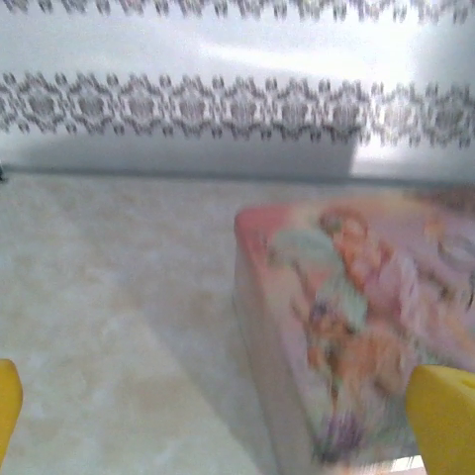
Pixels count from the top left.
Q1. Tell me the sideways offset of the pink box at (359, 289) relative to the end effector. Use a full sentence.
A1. The lateral shift required before the jaws line up with the pink box at (359, 289) is 8.4 cm to the right.

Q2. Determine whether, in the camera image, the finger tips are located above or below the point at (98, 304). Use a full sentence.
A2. The finger tips appear below the point at (98, 304) in the camera image.

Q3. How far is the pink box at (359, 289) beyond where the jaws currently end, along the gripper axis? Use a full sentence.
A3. Looking down the gripper's axis, the fingertips are behind the pink box at (359, 289) by 11.7 cm.

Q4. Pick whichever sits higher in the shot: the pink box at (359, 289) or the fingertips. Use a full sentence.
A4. In the shot, the pink box at (359, 289) appears higher than the fingertips.

